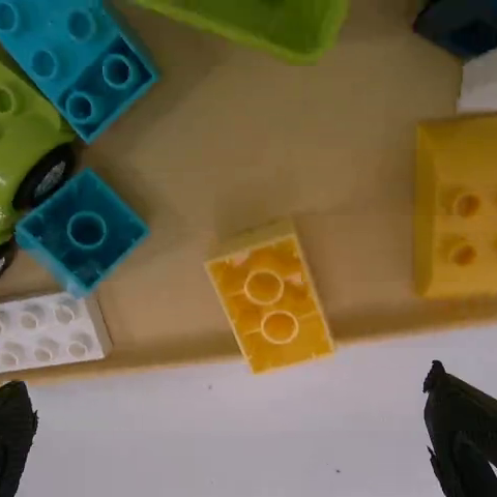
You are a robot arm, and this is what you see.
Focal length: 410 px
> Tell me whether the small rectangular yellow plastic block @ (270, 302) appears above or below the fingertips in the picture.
above
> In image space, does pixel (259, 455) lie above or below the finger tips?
below
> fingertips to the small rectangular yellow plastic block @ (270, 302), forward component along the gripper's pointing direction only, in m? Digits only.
0.047
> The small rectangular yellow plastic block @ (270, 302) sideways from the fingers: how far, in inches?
0.6 right
